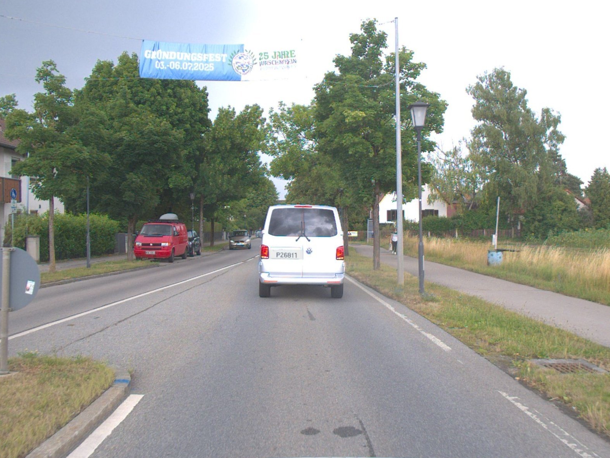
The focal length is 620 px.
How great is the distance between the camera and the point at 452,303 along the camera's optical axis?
1231 cm

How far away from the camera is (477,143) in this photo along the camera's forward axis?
62.6 meters

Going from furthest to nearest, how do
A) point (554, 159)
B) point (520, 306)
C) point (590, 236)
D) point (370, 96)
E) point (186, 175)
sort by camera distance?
point (554, 159), point (590, 236), point (186, 175), point (370, 96), point (520, 306)

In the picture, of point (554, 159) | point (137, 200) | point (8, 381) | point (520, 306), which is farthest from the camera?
point (554, 159)

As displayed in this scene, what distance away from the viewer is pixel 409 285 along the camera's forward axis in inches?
636

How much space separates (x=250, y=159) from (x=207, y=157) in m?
3.47

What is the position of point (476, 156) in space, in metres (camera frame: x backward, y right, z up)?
(-62.84, 17.39, 6.99)

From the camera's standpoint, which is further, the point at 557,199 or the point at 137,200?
the point at 557,199

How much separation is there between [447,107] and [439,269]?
6.47 meters

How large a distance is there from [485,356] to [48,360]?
16.1 feet

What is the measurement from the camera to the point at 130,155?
25.2 meters

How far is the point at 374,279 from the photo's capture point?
1829 centimetres

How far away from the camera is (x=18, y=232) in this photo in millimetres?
26370

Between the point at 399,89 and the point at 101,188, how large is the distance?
12.5m

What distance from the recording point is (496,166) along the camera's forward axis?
6378cm

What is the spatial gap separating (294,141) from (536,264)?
16.1 metres

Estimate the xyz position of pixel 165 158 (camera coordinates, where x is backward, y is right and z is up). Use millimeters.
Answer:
(-26426, -5914, 2828)

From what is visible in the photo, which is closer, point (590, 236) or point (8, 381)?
point (8, 381)

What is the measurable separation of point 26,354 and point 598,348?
22.5 ft

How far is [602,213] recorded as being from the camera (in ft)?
210

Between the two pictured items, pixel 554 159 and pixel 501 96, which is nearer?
pixel 501 96

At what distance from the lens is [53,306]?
41.6ft

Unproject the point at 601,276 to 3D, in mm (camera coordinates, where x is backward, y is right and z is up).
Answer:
(-15137, 7254, -1100)
